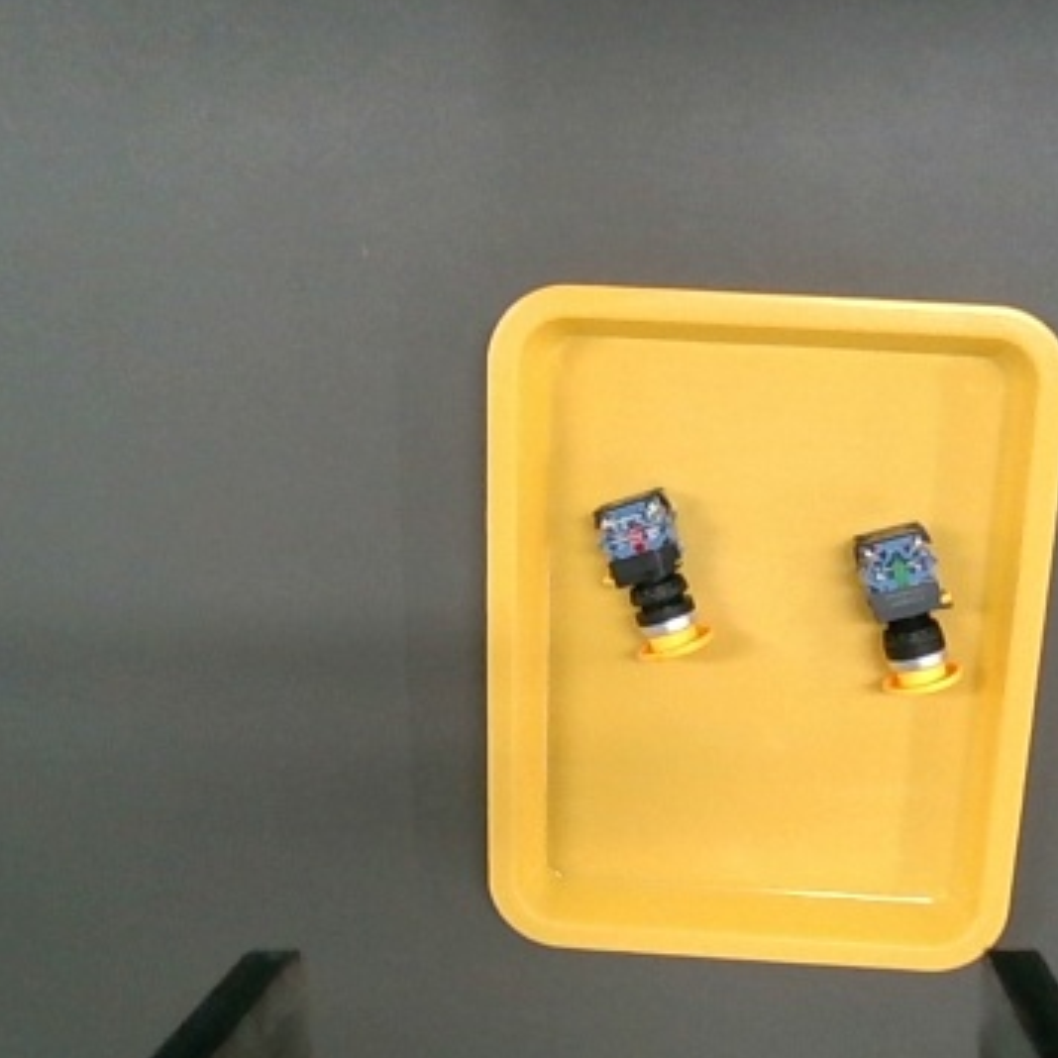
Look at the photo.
[request] What's the distance from my viewpoint to the yellow tray, in m? Round it. Number only.
[reply] 0.60
[request] Any idea how wide the yellow tray is, in m? Round it. Number only.
[reply] 0.26
